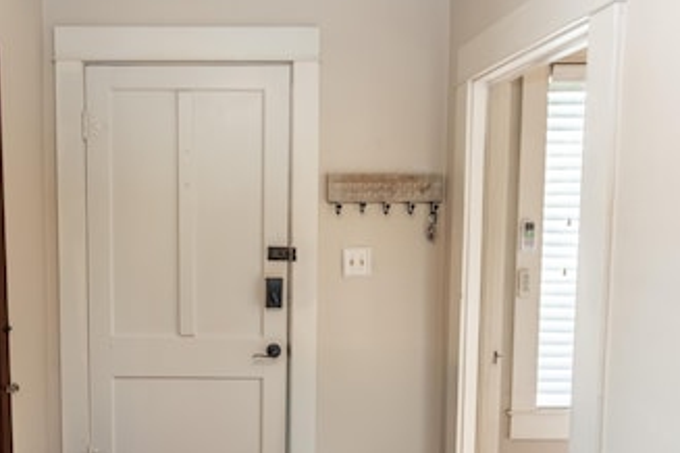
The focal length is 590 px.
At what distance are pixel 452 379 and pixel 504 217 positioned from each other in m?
0.70

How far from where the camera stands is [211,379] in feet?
8.32

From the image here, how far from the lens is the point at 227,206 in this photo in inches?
99.8

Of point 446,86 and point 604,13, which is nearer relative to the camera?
point 604,13

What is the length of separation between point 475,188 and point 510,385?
0.93 metres

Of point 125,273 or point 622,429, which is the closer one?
point 622,429

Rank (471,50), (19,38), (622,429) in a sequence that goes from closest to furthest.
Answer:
(622,429) → (19,38) → (471,50)

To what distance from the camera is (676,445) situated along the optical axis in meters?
1.44

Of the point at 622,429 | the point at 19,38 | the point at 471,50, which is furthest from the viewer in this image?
the point at 471,50

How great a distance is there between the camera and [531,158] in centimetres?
274

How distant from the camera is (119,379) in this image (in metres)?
2.46

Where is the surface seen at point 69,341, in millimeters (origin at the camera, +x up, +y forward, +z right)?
(-512, 2383, -1202)

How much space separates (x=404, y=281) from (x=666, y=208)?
131 centimetres

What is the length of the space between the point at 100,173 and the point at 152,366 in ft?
2.93

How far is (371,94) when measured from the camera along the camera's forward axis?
2.69 meters

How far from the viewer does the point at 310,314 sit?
2.58m

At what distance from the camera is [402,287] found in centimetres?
271

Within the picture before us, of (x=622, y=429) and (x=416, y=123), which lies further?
(x=416, y=123)

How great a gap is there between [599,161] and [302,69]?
4.31 feet

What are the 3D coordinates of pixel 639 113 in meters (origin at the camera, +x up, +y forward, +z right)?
(0.26, 1.61, 0.68)

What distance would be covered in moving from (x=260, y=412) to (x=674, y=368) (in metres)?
1.65

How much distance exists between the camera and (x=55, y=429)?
2.39 m

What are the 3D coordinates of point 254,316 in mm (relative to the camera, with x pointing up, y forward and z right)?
(-408, 2574, -394)
